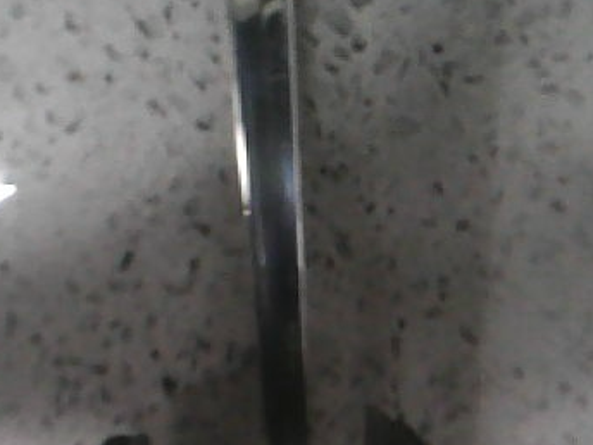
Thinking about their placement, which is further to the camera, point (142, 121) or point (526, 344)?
point (526, 344)

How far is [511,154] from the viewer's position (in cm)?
12.6

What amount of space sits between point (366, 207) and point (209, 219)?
0.075 ft

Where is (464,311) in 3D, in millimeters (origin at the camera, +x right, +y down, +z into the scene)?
(26, 14, 131)

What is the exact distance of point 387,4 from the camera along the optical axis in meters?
0.117

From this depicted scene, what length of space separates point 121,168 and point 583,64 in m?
0.067

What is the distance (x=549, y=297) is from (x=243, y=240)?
0.161 ft

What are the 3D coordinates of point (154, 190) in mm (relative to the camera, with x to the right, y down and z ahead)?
(-20, -4, 117)

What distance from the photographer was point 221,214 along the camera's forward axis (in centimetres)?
11.9

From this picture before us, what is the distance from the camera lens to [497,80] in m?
0.123

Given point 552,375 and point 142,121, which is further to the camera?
point 552,375

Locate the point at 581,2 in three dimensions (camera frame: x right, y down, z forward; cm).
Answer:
(3.9, -3.0, 12.2)

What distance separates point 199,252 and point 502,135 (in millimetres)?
47

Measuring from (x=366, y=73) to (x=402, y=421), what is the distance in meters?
0.055

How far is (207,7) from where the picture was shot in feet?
0.367

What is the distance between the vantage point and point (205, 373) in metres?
0.125

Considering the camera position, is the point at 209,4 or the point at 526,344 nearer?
the point at 209,4

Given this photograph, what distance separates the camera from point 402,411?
0.440 feet

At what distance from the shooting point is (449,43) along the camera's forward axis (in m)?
0.120

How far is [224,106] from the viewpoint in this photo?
0.116 metres

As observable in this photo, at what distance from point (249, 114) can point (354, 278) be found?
1.15 inches
